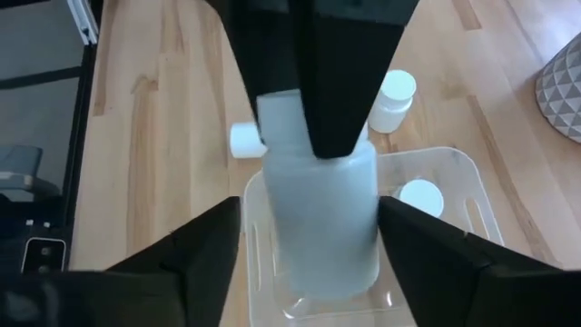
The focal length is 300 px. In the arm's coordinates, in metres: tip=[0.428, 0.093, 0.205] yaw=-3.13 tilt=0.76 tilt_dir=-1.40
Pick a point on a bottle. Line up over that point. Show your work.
Bottle: at (323, 198)
Going straight down, the gripper lands at: (317, 212)
Gap right in the image ~ 0.003 m
Gap up in the image ~ -0.004 m
Image right, in the arm's axes = (cos(yaw), sin(yaw)) = (cos(-3.13), sin(-3.13)) = (-1.000, -0.012)
Image up, in the arm's axes = (-sin(yaw), cos(yaw)) = (0.012, -1.000)
Move = gap right * image right + gap up * image up = 0.003 * (-1.000, -0.012) + (-0.004) * (0.012, -1.000) = (-0.003, 0.004) m
Target = tip + move = (0.428, 0.093) + (-0.003, 0.004) = (0.425, 0.097) m
Distance to move = sqrt((-0.003)**2 + 0.004**2) = 0.005 m
Lined up already (within 0.02 m)? 0.005 < 0.02, so yes
